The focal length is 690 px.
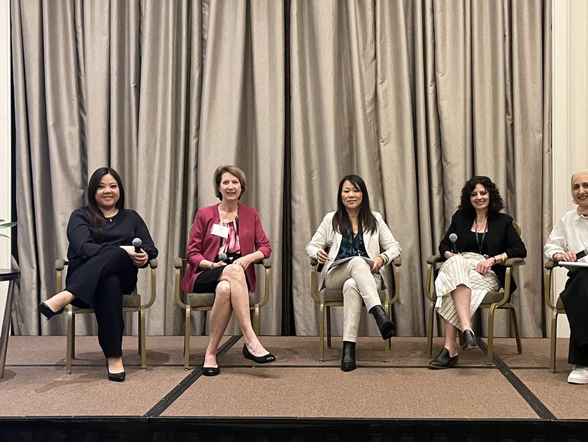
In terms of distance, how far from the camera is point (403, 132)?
482 centimetres

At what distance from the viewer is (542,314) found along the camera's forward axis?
4.78m

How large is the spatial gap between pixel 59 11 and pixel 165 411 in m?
3.27

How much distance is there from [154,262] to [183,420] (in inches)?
52.4

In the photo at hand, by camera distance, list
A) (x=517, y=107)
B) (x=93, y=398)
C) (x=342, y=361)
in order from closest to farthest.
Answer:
(x=93, y=398) < (x=342, y=361) < (x=517, y=107)

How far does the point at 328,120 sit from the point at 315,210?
640 millimetres

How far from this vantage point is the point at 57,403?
3.15 metres

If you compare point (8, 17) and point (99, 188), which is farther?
point (8, 17)

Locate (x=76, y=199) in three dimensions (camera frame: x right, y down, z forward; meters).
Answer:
(-1.54, -0.15, 5.02)

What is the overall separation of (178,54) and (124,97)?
0.49 m

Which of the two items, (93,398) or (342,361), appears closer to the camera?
(93,398)

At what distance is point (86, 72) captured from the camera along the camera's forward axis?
500 cm

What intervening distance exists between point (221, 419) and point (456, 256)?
178 centimetres

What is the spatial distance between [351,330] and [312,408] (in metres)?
0.97

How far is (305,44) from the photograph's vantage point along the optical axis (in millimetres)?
4941

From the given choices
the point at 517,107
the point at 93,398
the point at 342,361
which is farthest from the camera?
the point at 517,107

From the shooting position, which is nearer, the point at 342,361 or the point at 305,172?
the point at 342,361

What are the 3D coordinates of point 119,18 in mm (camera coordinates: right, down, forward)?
(-1242, -1448, 5009)

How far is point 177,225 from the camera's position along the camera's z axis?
16.2ft

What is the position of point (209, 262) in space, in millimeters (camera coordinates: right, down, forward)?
(-477, 234, 3948)

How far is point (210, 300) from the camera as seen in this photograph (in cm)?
391

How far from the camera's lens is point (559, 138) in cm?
476

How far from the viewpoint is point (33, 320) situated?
5.01 meters
